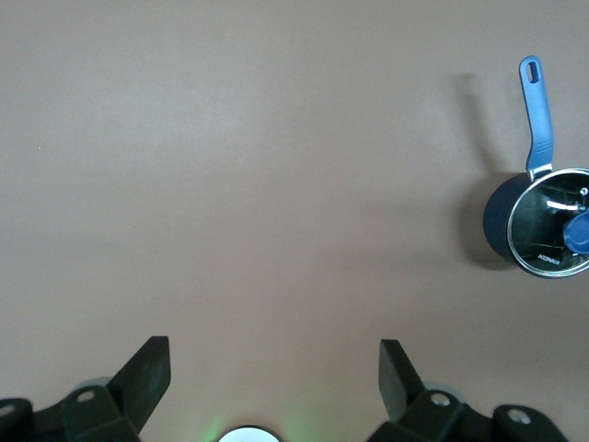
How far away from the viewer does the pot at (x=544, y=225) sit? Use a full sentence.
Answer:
Measured from the camera, the pot at (x=544, y=225) is 597mm away.
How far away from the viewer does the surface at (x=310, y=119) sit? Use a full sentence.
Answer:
Measured from the camera, the surface at (x=310, y=119) is 601mm away.
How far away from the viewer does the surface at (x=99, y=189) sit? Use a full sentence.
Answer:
Measured from the camera, the surface at (x=99, y=189) is 624mm away.
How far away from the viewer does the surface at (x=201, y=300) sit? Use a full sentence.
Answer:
Measured from the camera, the surface at (x=201, y=300) is 663mm away.
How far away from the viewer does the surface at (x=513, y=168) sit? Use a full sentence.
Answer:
Measured from the camera, the surface at (x=513, y=168) is 616mm away.
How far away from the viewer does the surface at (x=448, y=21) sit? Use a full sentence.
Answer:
Measured from the camera, the surface at (x=448, y=21) is 571mm away.
